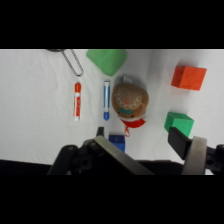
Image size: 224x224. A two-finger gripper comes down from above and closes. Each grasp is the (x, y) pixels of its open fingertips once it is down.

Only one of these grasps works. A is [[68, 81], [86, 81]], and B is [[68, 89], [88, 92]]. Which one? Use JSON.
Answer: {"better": "B", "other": "slips"}

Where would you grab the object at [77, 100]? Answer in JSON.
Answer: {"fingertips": [[72, 97], [83, 103]]}

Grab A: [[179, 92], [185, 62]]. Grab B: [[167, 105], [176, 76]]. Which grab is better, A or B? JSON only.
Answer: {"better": "A", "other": "finger_hits_object"}

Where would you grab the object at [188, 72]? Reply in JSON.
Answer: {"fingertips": [[178, 93], [189, 61]]}

